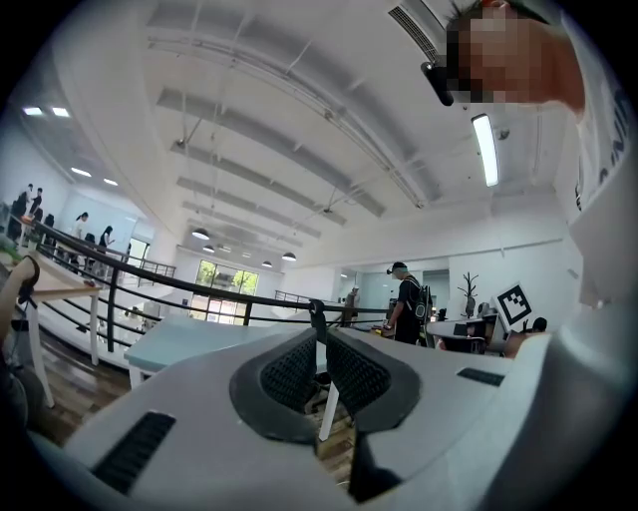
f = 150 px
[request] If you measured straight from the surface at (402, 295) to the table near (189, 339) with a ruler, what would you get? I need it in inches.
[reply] 84.2 in
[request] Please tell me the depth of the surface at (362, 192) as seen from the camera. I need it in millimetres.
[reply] 3356 mm
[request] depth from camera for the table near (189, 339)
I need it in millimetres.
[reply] 636 mm
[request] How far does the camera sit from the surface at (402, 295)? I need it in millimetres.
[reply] 1766 mm
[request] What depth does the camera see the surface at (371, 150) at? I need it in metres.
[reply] 2.129 m
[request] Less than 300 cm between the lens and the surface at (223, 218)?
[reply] No
